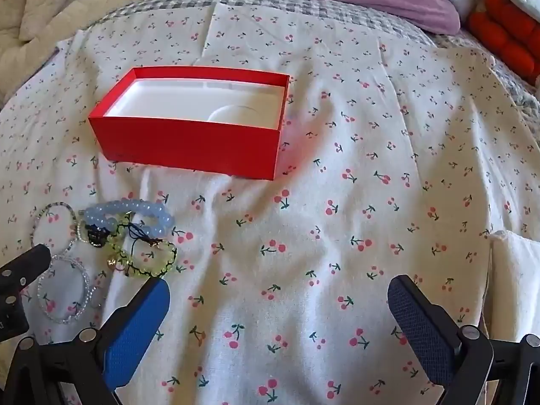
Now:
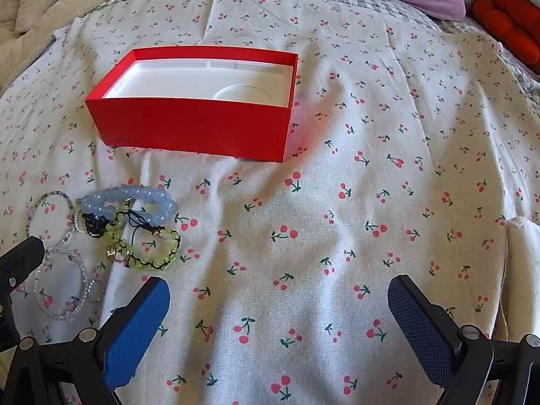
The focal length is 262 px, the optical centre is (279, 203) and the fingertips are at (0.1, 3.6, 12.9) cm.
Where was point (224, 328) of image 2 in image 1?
[216, 333]
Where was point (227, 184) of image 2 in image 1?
[221, 201]
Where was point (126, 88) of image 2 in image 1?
[127, 106]
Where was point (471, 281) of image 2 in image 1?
[454, 293]
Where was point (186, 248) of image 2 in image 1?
[182, 259]
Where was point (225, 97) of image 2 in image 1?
[220, 117]
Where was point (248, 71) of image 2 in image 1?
[242, 92]
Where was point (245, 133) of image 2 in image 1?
[238, 152]
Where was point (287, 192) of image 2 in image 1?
[276, 209]
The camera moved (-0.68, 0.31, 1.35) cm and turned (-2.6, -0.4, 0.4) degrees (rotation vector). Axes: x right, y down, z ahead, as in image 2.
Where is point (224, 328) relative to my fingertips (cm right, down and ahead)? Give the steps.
Match in image 1: (216, 333)
Lens distortion: too large to triangulate
Depth by eye: about 14.4 cm
Right of the camera: about -3.4 cm
Down from the camera: about 7.6 cm
Offset = (right, down, depth) - fingertips = (-3.4, 7.6, 14.4) - (0.1, 3.6, 12.9) = (-3.5, 4.0, 1.5) cm
Between the fingers? no
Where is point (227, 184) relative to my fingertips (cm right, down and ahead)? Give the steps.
Match in image 1: (221, 201)
Lens distortion: small
With the camera's turn undone = (221, 201) rotated by (2.6, 0.4, -0.4) degrees = (223, 190)
Shift in y = 190 - 184 = 6 px, too small to triangulate
Depth by eye: about 20.4 cm
Right of the camera: about -4.2 cm
Down from the camera: about -1.5 cm
Offset = (right, down, depth) - fingertips = (-4.2, -1.5, 20.4) - (0.1, 3.6, 12.9) = (-4.3, -5.1, 7.5) cm
Between the fingers? no
